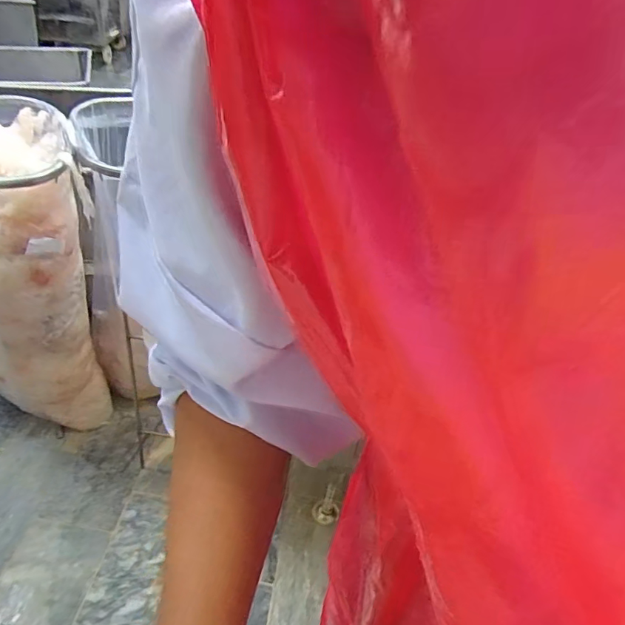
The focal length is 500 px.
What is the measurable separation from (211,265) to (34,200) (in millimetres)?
894

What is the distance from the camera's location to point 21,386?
1126 millimetres

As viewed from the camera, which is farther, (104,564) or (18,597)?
(104,564)

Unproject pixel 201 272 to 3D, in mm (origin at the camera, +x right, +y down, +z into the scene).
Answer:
(-54, -18, 237)

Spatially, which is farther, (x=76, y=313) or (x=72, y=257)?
(x=76, y=313)

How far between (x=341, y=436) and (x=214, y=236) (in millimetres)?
212

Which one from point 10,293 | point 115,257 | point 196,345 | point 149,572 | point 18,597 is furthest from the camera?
point 115,257

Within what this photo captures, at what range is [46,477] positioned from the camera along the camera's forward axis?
123.1 cm

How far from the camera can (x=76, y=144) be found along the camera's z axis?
39.00 inches

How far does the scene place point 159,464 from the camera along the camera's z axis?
52.56 inches

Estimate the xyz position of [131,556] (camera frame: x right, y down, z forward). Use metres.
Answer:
(-0.436, 0.583, 1.117)

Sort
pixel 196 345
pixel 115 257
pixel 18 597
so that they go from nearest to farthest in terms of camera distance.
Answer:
pixel 196 345, pixel 18 597, pixel 115 257

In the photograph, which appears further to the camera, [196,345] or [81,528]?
[81,528]

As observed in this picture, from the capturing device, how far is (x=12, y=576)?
40.04 inches

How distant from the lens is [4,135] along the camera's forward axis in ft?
3.265

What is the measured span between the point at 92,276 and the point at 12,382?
36.5 cm

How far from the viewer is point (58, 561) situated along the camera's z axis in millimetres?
1070

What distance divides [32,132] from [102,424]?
0.793m

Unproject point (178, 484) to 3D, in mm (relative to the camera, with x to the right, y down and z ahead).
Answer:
(-85, 109, 301)

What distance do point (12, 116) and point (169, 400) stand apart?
106.2 cm

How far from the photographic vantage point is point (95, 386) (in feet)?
4.415

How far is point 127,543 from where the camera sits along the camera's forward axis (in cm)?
116.3

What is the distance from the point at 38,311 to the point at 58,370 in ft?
0.807
